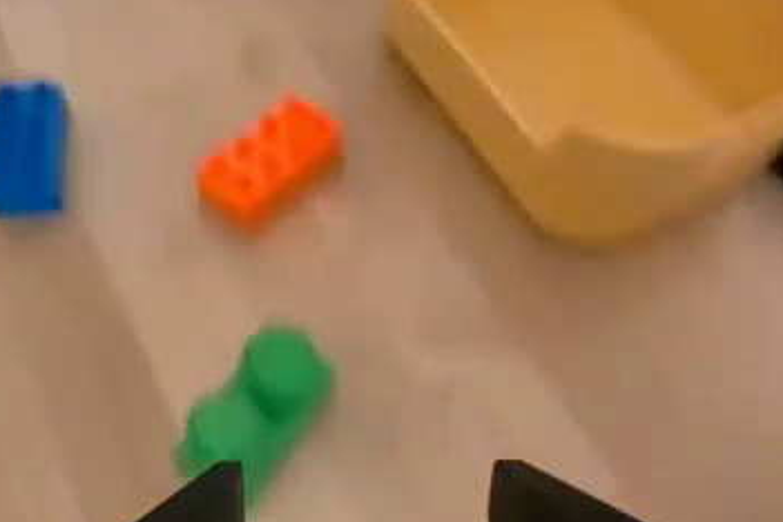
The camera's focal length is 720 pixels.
In a swap of the blue block at (23, 163) and the green block at (246, 424), is the blue block at (23, 163)'s trip across the image toward the left or right?
(A) right
(B) left

(A) right

In the camera's image, would moving the green block at (246, 424) straight to the right head it toward the blue block at (23, 163)?
(A) no
(B) yes

(A) no

